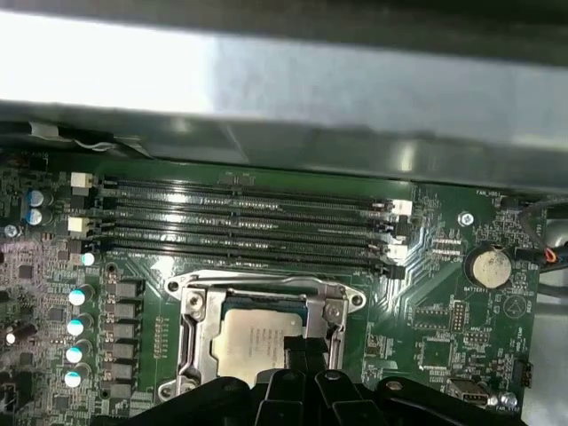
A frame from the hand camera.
Camera-to-metal-framed socket seen at (191, 306) range? Use cm.
17.6
What's the distance from my viewpoint to the coin battery seen at (488, 267)? Use cm.
18.0
Farther one, the spot at (356, 222) or the spot at (232, 394)?
spot at (356, 222)
The coin battery seen at (488, 267) and the metal-framed socket seen at (191, 306): distance? Use cm.
15.3
What's the distance between the spot at (216, 191) and the cpu seen at (250, 344)? Use cm.
7.9
depth of the cpu seen at (250, 344)
Use cm.
17.7
